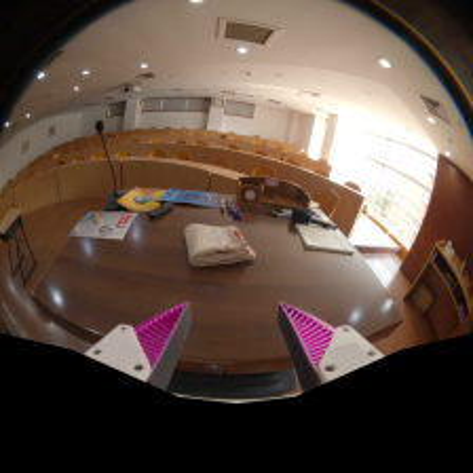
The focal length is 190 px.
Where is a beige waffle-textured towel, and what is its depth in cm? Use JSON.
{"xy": [207, 246], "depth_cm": 51.5}
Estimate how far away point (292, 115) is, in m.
6.078
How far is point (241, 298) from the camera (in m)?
0.441
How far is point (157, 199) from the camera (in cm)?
83.6
